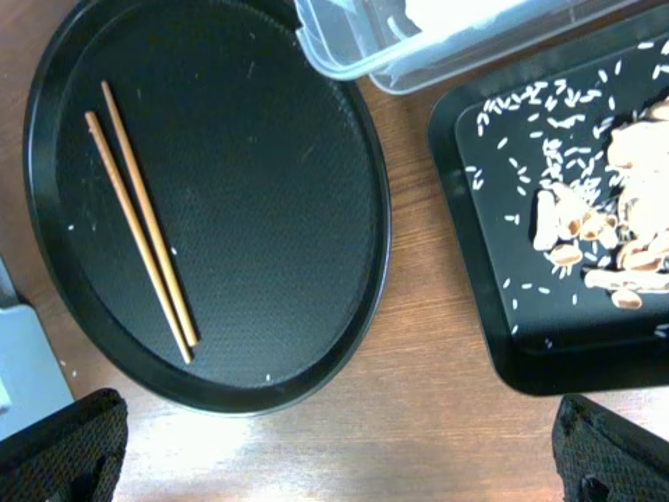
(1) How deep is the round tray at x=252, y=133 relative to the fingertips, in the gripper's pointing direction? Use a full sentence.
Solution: The gripper's remaining advance to be level with the round tray at x=252, y=133 is 27.5 centimetres.
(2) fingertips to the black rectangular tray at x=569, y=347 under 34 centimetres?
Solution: yes
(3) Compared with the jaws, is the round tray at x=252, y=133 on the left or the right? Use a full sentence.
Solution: For alignment with the round tray at x=252, y=133, the direction of travel is left.
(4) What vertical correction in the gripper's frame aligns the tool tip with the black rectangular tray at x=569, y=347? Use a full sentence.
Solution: The up/down offset of the black rectangular tray at x=569, y=347 from the tool axis, in the tool frame, is 10.7 centimetres down.
